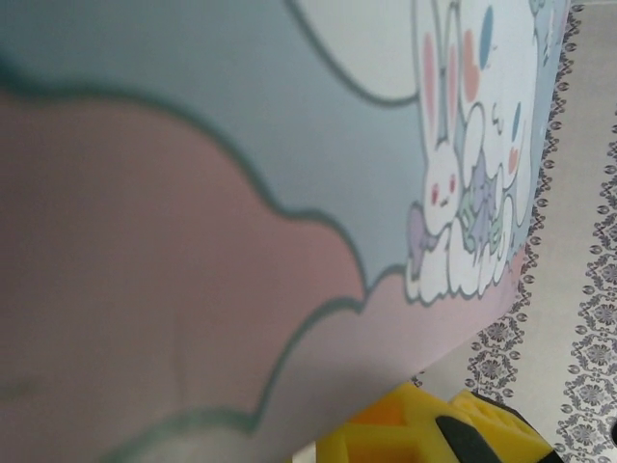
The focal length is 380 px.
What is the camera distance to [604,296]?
543 mm

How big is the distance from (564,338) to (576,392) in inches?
3.08

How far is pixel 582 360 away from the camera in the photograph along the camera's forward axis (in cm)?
54.8

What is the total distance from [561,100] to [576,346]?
14.54 inches

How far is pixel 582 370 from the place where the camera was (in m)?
0.547

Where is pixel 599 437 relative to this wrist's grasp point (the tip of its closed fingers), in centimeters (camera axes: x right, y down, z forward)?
(42.5, 25.6, 44.6)

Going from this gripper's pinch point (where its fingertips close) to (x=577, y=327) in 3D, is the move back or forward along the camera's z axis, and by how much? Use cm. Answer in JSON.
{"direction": "forward", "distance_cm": 45.8}

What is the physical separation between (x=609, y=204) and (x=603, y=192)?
0.066ft

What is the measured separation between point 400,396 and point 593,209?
0.638 meters

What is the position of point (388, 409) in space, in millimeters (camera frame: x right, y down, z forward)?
(16, 32, 68)

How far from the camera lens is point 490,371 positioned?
58.7cm

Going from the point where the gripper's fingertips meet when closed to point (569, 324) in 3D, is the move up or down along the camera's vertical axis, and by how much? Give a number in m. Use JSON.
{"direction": "down", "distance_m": 0.099}

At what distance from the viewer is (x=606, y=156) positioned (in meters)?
0.550

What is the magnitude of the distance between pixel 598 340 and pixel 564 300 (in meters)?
0.069

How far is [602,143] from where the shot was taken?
552mm

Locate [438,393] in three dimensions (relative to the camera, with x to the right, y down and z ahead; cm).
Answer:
(22.0, 25.6, 61.0)

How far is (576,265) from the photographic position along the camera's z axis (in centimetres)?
55.6

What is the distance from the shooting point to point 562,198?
566 millimetres

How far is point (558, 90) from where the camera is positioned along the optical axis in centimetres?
57.3

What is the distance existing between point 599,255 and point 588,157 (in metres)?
0.145

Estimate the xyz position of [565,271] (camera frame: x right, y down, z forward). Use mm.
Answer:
(393, 55, 560)

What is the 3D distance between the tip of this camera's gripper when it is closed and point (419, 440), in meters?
0.040
